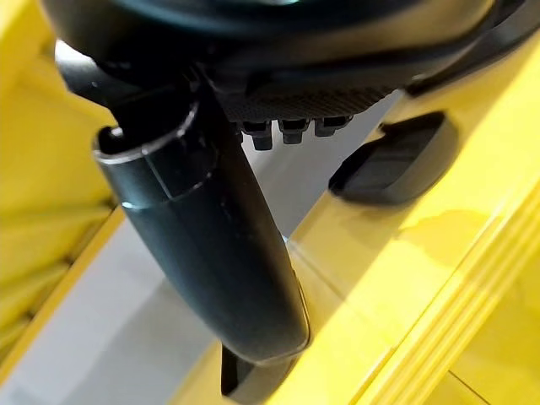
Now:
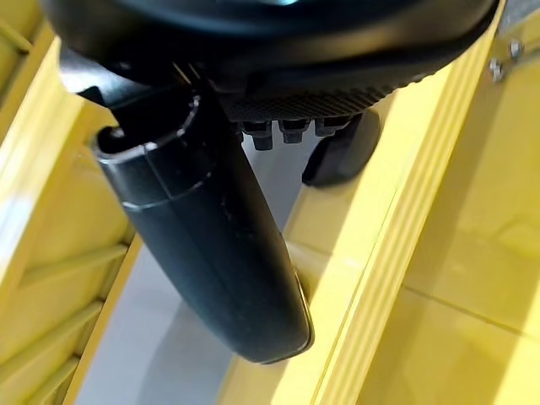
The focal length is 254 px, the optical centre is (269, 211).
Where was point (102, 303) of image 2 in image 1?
[68, 266]
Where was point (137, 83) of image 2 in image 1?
on the gripper
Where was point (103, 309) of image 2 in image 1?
[69, 272]
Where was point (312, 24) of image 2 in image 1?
on the gripper
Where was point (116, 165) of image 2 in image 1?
on the gripper
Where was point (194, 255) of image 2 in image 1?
on the gripper
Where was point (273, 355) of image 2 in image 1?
on the gripper
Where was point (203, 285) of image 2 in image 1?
on the gripper
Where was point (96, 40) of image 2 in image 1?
on the gripper
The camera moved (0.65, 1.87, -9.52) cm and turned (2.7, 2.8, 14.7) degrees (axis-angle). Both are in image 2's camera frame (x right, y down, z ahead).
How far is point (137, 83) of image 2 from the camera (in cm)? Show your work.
In image 1: it moves with the camera, so can't triangulate
Estimated depth ≈ 5.1 cm
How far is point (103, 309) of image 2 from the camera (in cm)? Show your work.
In image 1: (69, 272)
Lens distortion: small
With the camera's turn undone = (69, 272) rotated by (-2.7, -2.8, -14.7) degrees = (70, 341)
Disparity in x = 70 - 103 = -33 px
Pixels from centre = 70 - 269 = -199 px
Depth = (focal length × move right - pixels from centre × move ahead) / disparity = (254 × 0.65 - (-199) × (-9.52)) / (-33) = (165.1 - 1894.48) / (-33) = -1729.38 / (-33) = 52.4 cm
